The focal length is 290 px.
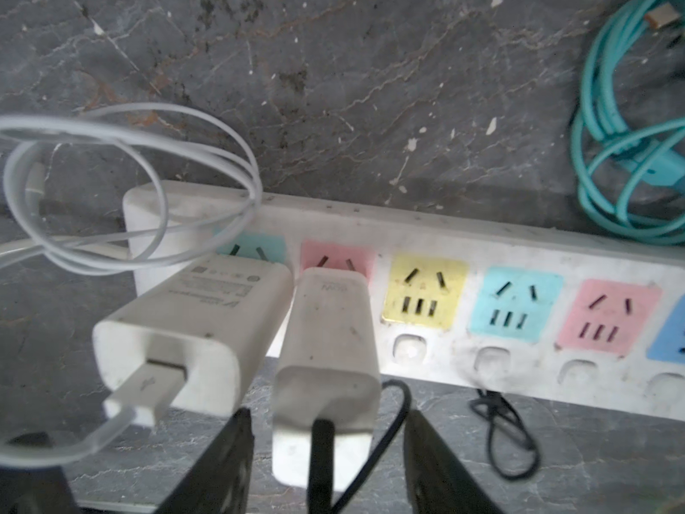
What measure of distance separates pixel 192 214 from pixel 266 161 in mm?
45

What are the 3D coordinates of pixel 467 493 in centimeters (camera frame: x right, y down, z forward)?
(2.6, 4.7, 6.2)

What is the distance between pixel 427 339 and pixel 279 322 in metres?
0.075

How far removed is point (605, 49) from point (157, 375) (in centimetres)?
19.1

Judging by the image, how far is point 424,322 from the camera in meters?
0.142

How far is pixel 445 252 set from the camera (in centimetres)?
12.9

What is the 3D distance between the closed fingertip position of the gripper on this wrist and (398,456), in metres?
0.160

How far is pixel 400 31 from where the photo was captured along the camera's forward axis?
0.127m

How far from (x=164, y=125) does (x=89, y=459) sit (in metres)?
0.279

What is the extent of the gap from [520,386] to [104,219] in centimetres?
24.6

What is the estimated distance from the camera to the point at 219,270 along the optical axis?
0.115 meters

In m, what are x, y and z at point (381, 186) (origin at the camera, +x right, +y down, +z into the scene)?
(0.019, -0.034, 0.150)

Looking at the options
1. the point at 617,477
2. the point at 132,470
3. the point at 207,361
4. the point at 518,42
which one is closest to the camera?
the point at 207,361

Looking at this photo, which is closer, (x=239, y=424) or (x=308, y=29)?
(x=239, y=424)

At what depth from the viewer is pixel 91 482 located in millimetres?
252

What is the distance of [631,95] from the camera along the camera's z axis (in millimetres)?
133

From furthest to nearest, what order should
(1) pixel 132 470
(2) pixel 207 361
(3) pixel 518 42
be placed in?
(1) pixel 132 470 > (3) pixel 518 42 > (2) pixel 207 361

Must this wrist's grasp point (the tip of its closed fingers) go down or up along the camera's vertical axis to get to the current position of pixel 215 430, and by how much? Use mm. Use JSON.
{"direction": "down", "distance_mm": 75}

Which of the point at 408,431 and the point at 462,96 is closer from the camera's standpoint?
the point at 408,431

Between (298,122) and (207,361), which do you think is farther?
(298,122)

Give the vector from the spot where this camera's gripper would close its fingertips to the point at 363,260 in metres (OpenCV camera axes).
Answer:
(0.015, -0.049, 0.038)

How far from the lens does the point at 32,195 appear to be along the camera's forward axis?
156mm

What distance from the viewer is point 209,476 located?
66 mm

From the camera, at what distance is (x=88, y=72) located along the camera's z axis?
5.33 inches

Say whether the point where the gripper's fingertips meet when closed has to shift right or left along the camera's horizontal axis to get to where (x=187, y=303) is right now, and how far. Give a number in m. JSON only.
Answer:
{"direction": "left", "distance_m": 0.045}

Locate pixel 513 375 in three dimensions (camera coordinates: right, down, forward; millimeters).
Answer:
(86, 56, 150)

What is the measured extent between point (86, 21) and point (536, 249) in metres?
0.226
